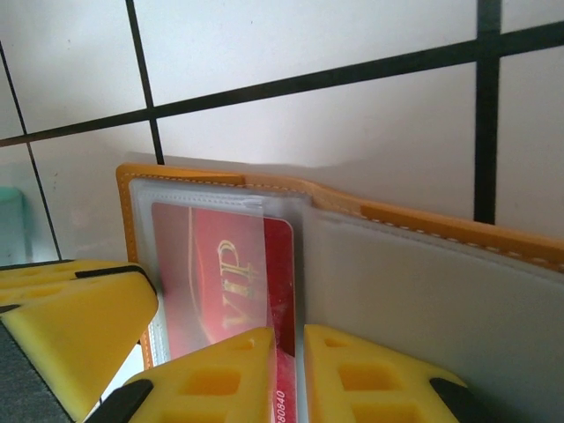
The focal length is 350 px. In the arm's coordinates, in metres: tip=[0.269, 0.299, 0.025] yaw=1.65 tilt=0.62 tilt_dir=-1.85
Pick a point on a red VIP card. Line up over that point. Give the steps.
Red VIP card: pixel (226, 263)
Spot straight below the gripper: (291, 341)
Error right in the image ≈ -0.022 m
Error up in the image ≈ 0.018 m
Image right, in the arm's axes = (cos(yaw), sin(yaw)) = (cos(1.65), sin(1.65)) = (-0.079, 0.997)
Image up, in the arm's axes = (-sin(yaw), cos(yaw)) = (-0.997, -0.079)
Move = error right × image right + error up × image up = -0.022 × (-0.079, 0.997) + 0.018 × (-0.997, -0.079) = (-0.016, -0.023) m
Target = tip + move = (0.269, 0.299) + (-0.016, -0.023) = (0.253, 0.276) m
Distance to move = √((-0.016)² + (-0.023)²) = 0.028 m
Lined up to begin with (within 0.02 m)? 0.028 ≥ 0.02, so no
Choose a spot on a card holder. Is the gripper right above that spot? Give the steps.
Card holder: pixel (459, 294)
Spot straight below the gripper: (291, 341)
Error right in the image ≈ 0.038 m
Error up in the image ≈ 0.023 m
Image right, in the arm's axes = (cos(yaw), sin(yaw)) = (cos(1.65), sin(1.65)) = (-0.079, 0.997)
Image up, in the arm's axes = (-sin(yaw), cos(yaw)) = (-0.997, -0.079)
Move = error right × image right + error up × image up = 0.038 × (-0.079, 0.997) + 0.023 × (-0.997, -0.079) = (-0.026, 0.036) m
Target = tip + move = (0.269, 0.299) + (-0.026, 0.036) = (0.243, 0.335) m
Distance to move = √((-0.026)² + 0.036²) = 0.044 m
Lined up (within 0.02 m)? 0.044 ≥ 0.02, so no
